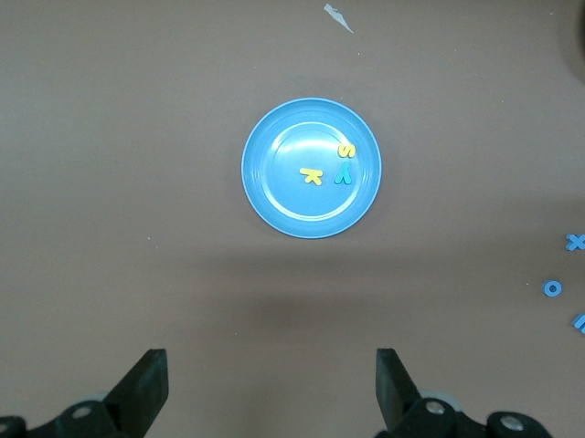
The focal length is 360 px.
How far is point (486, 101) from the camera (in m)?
0.504
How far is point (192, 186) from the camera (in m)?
0.530
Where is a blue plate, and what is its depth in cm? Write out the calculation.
Location: (312, 161)
Edge pixels: (241, 167), (380, 167)
Size in the image = 380 - 241 = 139 px
Physical size ≈ 19.6 cm
Depth = focal length × physical size / size in the image = 360 × 19.6 / 139 = 50.8 cm
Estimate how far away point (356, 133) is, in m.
0.501
